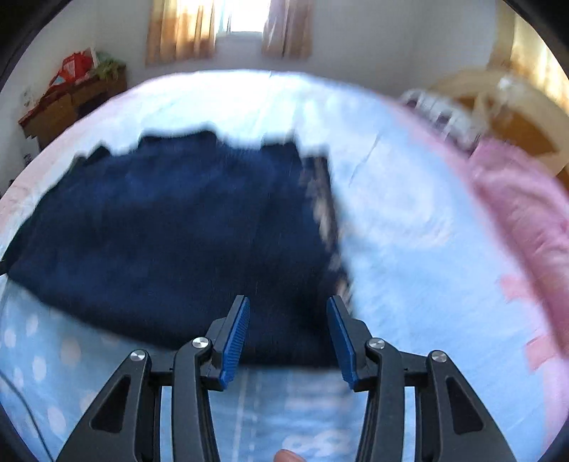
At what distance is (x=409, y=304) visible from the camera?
0.17m

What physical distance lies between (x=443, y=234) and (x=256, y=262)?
0.26m

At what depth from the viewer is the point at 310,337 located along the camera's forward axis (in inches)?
5.37

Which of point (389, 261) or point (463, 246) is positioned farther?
point (463, 246)

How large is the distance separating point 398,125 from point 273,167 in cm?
56.3

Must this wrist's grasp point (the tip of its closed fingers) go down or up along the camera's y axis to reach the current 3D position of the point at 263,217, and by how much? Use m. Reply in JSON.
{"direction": "up", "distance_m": 0.062}

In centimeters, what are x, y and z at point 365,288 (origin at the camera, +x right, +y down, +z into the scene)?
(7.2, 4.0, 18.5)

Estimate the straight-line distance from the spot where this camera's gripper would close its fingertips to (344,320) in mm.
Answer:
46

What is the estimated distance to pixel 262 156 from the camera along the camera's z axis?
0.835ft

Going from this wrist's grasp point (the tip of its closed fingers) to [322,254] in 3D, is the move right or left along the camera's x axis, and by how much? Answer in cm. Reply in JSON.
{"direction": "right", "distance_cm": 2.9}

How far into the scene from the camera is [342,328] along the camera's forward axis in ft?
0.28

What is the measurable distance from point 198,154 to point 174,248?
0.14 meters

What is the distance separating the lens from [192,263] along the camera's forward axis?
16.4 centimetres

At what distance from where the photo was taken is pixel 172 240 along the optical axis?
176mm

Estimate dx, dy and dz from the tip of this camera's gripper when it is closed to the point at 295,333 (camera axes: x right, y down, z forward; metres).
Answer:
(0.005, 0.023, 0.008)

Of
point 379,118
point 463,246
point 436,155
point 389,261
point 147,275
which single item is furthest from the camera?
point 379,118

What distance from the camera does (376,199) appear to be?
27.8cm

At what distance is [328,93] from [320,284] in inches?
32.48

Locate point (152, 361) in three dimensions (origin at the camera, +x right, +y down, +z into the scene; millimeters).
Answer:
(-51, 45, 62)

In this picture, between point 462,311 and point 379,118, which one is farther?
point 379,118

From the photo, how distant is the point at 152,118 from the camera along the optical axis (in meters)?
0.41

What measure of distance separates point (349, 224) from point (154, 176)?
0.25 meters

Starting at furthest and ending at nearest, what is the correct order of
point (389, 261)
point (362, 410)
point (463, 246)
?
point (463, 246) > point (389, 261) > point (362, 410)

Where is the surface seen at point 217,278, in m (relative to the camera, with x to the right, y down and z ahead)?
(-0.053, 0.026, 0.159)

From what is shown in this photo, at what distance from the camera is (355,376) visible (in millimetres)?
62

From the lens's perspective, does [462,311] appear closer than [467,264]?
Yes

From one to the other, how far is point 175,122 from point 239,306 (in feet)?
1.56
